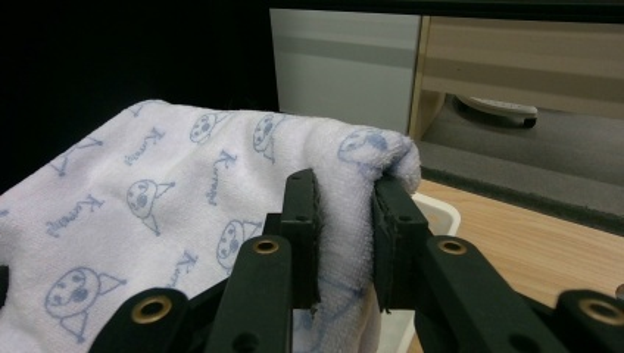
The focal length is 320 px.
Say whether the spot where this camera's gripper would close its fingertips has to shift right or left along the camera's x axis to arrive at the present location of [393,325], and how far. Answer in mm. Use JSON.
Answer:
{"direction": "right", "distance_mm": 62}

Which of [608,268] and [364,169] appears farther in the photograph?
[608,268]

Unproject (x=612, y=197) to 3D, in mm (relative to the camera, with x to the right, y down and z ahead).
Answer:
(1137, 82, 1198)

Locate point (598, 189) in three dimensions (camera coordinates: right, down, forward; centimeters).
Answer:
(112.0, 5.0, 124.0)

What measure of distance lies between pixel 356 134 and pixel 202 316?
67mm

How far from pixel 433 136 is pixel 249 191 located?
162.7 cm

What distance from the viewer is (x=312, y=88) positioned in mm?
1515

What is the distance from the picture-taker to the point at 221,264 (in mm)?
115

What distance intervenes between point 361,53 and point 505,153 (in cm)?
80.5

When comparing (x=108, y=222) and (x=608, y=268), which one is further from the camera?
(x=608, y=268)

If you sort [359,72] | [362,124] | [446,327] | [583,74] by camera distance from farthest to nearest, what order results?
[362,124], [359,72], [583,74], [446,327]

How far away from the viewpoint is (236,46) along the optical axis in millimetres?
1136

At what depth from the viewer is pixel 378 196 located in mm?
89

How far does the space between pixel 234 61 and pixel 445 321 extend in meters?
1.217

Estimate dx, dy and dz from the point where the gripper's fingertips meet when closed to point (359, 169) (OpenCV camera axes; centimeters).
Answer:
(0.5, -0.8, -1.9)

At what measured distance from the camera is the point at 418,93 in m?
1.315

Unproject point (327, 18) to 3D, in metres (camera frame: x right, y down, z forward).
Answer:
(0.066, -0.647, 1.307)

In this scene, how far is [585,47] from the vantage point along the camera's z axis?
1.007 m

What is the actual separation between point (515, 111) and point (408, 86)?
649mm

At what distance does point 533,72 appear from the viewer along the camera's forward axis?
1104 mm

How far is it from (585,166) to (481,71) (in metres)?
0.657

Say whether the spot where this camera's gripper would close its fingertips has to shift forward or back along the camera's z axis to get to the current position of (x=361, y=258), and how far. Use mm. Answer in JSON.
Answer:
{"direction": "back", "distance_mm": 23}

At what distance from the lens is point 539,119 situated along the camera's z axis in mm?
1663

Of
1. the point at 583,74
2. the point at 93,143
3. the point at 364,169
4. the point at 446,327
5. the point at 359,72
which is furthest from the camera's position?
the point at 359,72

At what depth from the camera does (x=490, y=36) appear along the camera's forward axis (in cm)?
110.9

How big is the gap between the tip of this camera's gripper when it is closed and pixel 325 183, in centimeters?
1.6

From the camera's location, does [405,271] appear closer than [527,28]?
Yes
